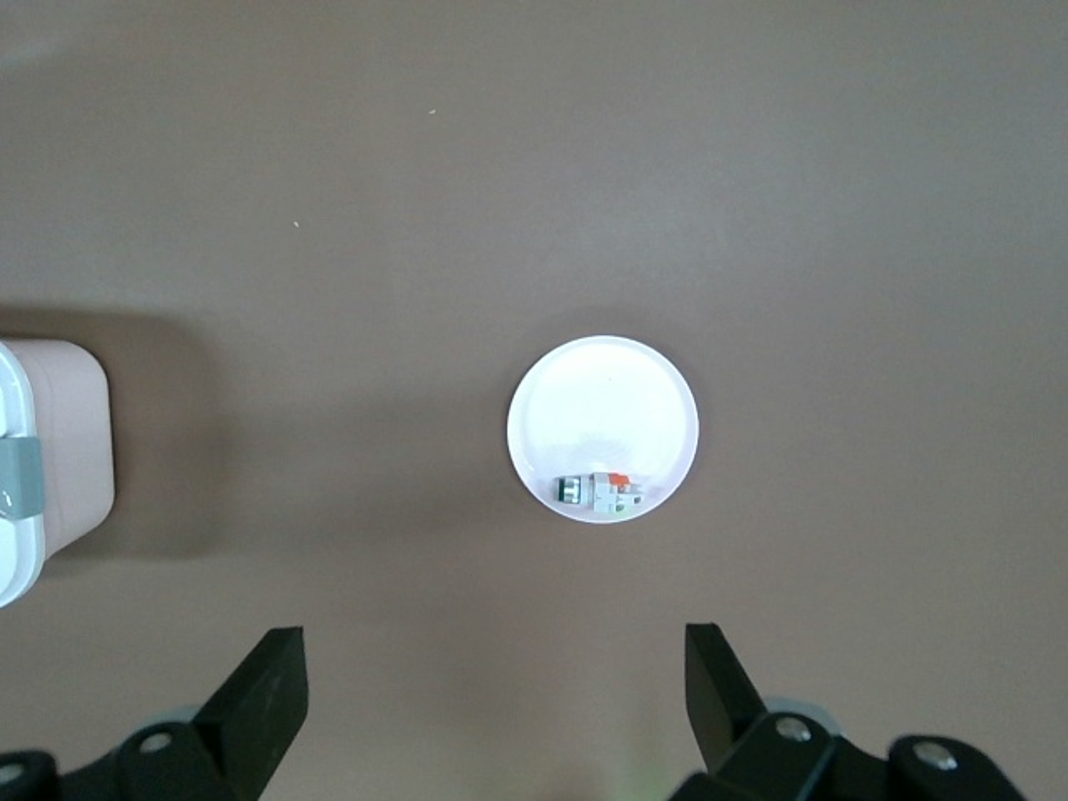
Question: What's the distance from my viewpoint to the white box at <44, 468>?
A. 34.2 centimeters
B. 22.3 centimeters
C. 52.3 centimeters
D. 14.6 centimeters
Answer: C

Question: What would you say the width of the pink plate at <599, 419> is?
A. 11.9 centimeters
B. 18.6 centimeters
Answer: B

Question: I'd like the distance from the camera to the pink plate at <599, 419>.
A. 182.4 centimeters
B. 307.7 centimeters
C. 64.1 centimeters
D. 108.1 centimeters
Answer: C

